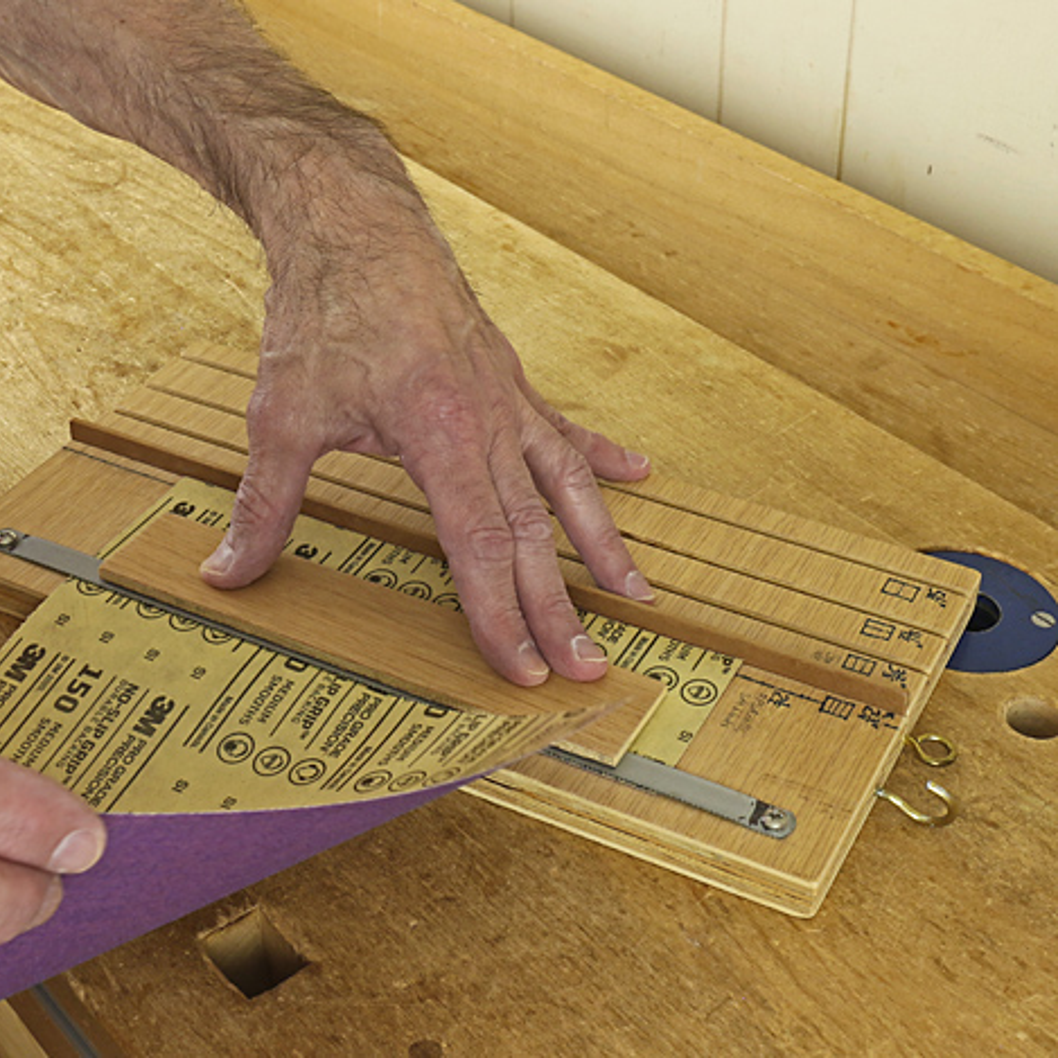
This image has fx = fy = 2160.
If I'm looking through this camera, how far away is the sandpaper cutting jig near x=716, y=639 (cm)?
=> 77.2cm.
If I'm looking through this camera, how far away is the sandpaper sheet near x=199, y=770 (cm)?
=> 72.4cm.
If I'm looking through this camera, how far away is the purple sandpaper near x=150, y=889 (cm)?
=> 65.3cm.
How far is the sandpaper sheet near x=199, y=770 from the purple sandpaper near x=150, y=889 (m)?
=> 0.077m.
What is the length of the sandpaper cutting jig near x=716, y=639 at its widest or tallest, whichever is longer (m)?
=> 0.333m.
